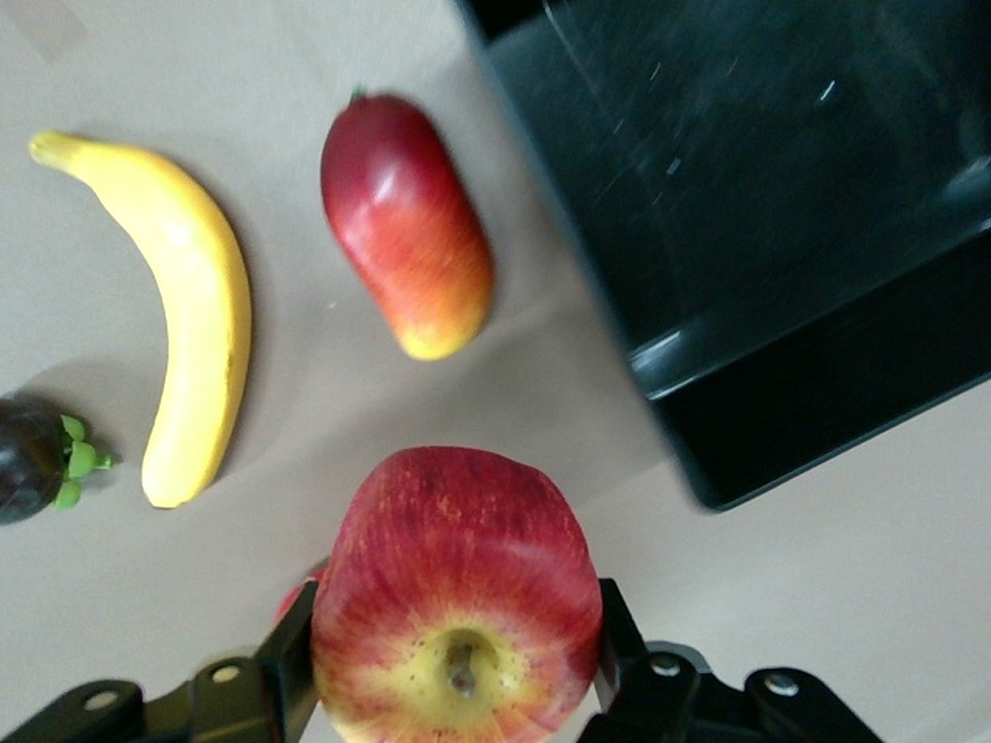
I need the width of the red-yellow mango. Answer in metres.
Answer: About 0.059 meters
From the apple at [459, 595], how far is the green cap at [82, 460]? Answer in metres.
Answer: About 0.283 meters
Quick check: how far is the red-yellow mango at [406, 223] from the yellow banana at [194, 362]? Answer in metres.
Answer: About 0.126 meters
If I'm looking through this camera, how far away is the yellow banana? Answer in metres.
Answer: About 0.285 meters
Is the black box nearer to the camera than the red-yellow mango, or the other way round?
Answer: The red-yellow mango
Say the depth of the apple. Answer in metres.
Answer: About 0.119 meters
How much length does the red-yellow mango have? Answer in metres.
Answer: About 0.115 meters
